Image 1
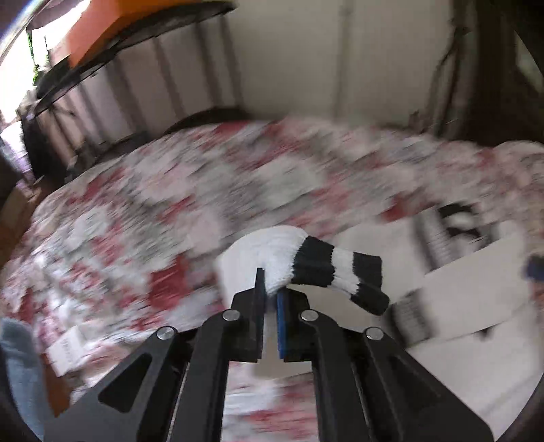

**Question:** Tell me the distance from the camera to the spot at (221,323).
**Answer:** 2.8 inches.

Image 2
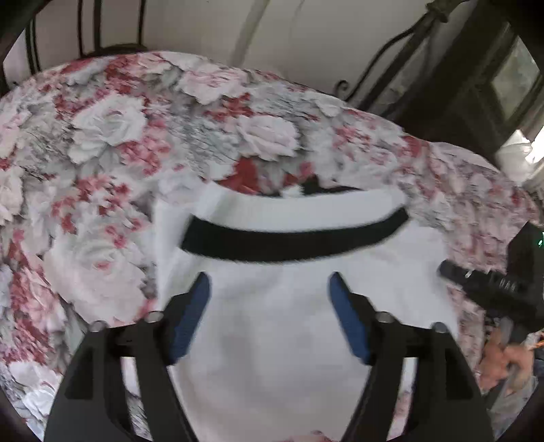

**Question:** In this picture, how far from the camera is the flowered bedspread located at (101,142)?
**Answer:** 5.9 inches.

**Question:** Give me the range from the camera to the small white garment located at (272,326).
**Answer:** 6.1 inches.

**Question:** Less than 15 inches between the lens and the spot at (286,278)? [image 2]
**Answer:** Yes.

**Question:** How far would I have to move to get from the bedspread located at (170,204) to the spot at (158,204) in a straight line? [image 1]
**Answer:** 0.7 inches.

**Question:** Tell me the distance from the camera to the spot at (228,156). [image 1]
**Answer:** 12.5 inches.

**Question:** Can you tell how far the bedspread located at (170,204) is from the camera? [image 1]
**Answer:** 10.9 inches.

